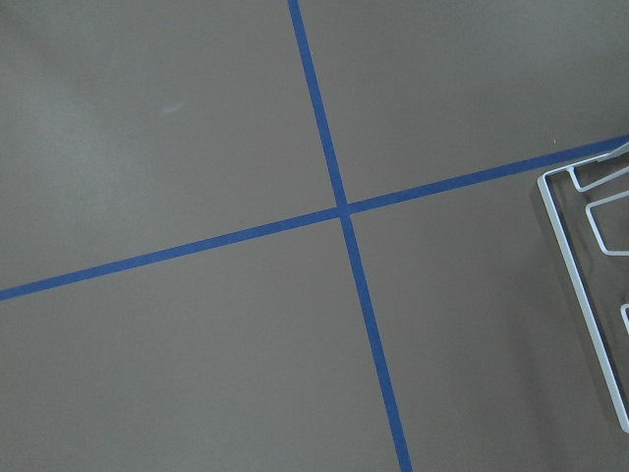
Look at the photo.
### What depth does the camera see the point at column 407, row 57 at? Report lengths in mm. Tell me briefly.
435 mm, roughly.

### What depth does the camera see the point at column 250, row 288 at? Report lengths in mm. Tell me briefly.
428 mm, roughly.

### What depth does the camera see the point at column 264, row 393 at? Report lengths in mm. Tell me briefly.
415 mm, roughly.

### What depth does the camera see the point at column 357, row 236 at? Report lengths in mm. Tell me briefly.
422 mm, roughly.

### What depth does the camera see the point at column 218, row 444 at? Report lengths in mm. Tell me briefly.
414 mm, roughly.

### What depth does the camera see the point at column 20, row 122 at? Report lengths in mm. Tell me briefly.
476 mm, roughly.

### How far does the camera sit from the point at column 134, row 87? Report lengths in mm. Tell me briefly.
Roughly 465 mm.

### Tell me how far it is between the point at column 407, row 57 and the point at column 218, row 444. Report lengths in mm. Tell me briefly.
Estimated: 401 mm.

